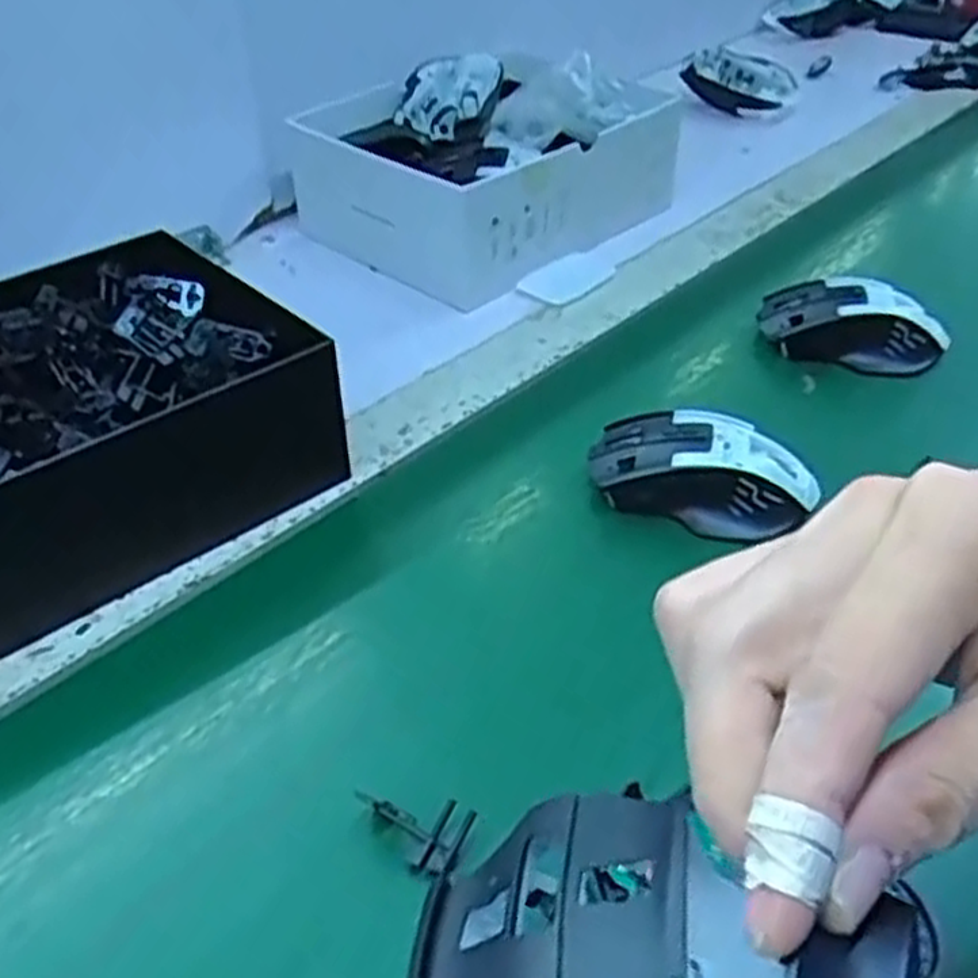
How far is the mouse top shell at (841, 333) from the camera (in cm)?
62.5
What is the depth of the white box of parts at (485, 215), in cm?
77.4
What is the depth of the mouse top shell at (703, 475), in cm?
50.9
